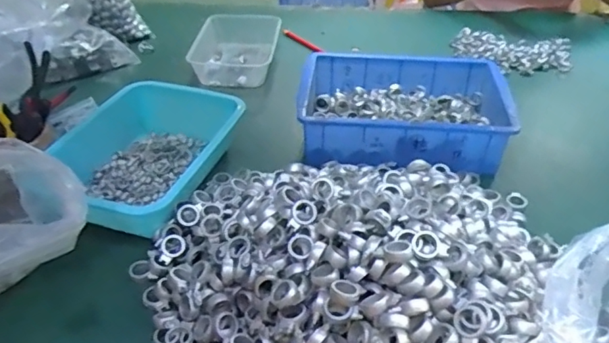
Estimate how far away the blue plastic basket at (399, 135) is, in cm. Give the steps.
Opposite edges: (295, 107), (518, 119)
True span ≈ 34.3 cm
Span in pixels = sqrt((518 - 295)^2 + (119 - 107)^2) = 223 px
Focal length ≈ 520 px
Depth = focal length * true span / span in pixels = 520 * 34.3 / 223 = 80.0 cm
